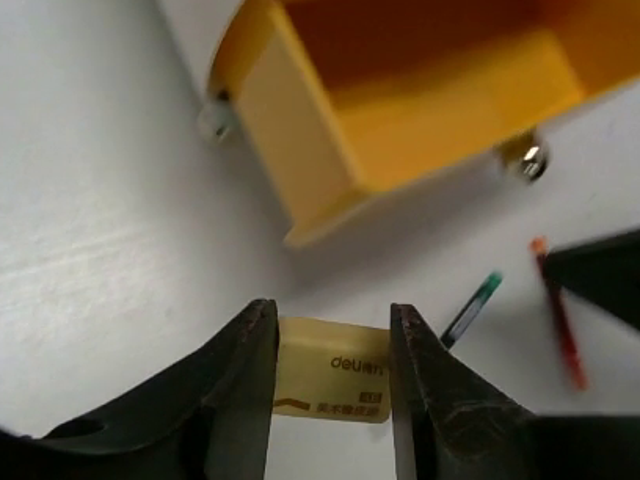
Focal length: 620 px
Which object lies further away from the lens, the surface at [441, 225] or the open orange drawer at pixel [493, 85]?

the surface at [441, 225]

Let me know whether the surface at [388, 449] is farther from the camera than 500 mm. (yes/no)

no

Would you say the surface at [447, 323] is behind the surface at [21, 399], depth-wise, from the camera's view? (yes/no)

yes

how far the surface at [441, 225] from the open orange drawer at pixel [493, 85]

115 mm

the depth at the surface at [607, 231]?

478 mm

